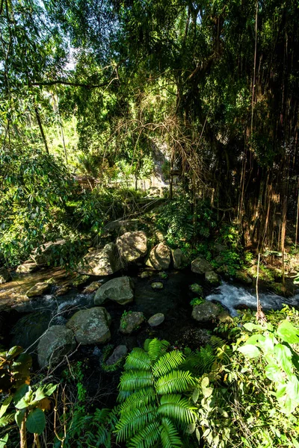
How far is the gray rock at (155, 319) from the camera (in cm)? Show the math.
Edges: (148, 324), (164, 315)
Actual size ~ 36.1 cm
Size in the image = sqrt((164 - 148)**2 + (324 - 315)**2) = 18 px
Focal length ~ 180 px
Distance = focal length * actual size / size in the image = 180 * 36.1 / 18 = 361.0 cm
